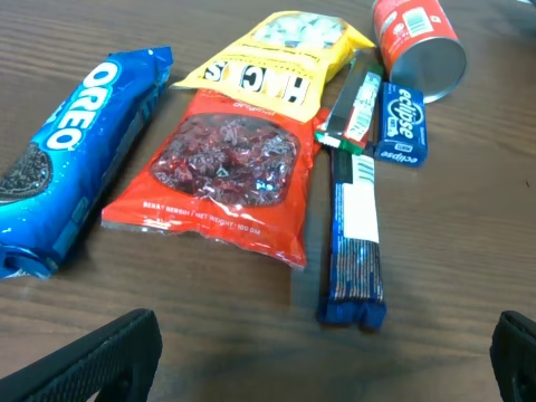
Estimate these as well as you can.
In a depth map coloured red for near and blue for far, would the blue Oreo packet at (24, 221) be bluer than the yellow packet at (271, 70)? No
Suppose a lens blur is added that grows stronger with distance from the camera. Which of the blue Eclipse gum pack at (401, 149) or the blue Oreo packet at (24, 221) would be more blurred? The blue Eclipse gum pack
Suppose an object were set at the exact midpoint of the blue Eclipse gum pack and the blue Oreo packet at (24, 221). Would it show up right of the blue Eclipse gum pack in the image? No
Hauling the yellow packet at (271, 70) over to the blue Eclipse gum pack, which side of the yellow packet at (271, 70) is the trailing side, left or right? Left
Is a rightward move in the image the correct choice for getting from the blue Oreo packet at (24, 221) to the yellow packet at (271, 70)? Yes
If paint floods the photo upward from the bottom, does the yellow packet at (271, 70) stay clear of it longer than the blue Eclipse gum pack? Yes
